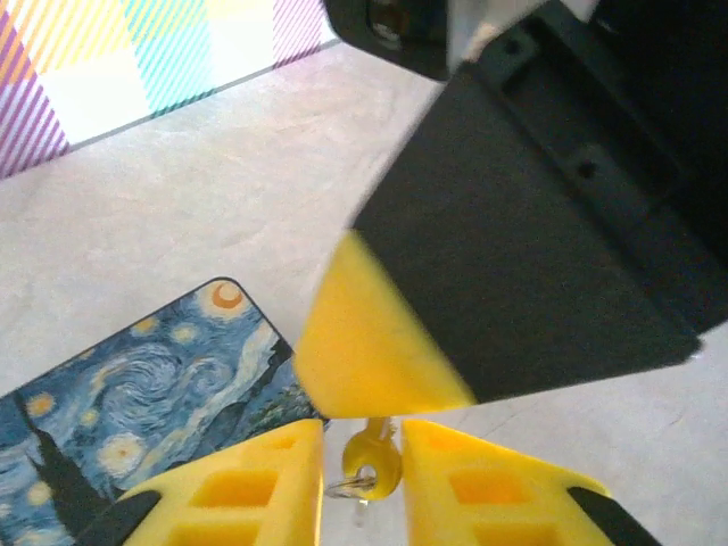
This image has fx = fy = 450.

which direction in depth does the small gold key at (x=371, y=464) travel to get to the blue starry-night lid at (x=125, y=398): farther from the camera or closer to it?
farther
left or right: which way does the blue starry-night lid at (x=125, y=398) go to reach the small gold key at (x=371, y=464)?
right
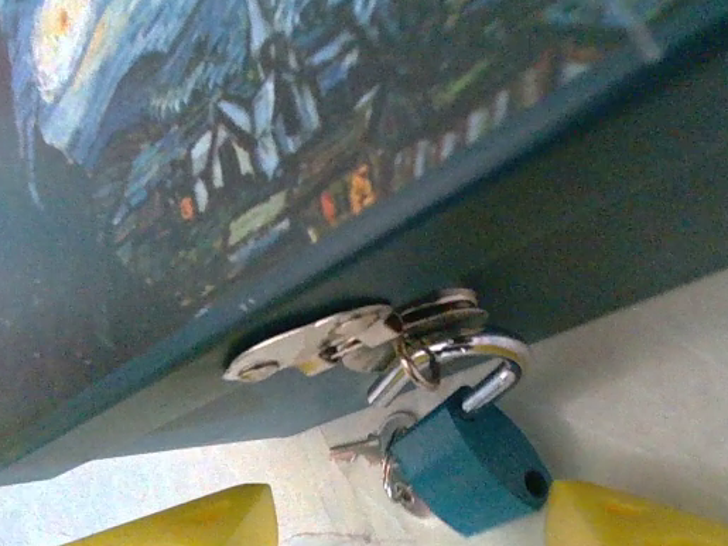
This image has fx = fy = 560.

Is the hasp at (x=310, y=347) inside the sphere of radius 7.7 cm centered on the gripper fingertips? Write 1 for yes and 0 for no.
1
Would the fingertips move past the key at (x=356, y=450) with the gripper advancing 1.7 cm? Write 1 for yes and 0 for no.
0
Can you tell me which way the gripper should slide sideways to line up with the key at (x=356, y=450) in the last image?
left
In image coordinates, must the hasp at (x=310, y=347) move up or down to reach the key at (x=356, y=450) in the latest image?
down
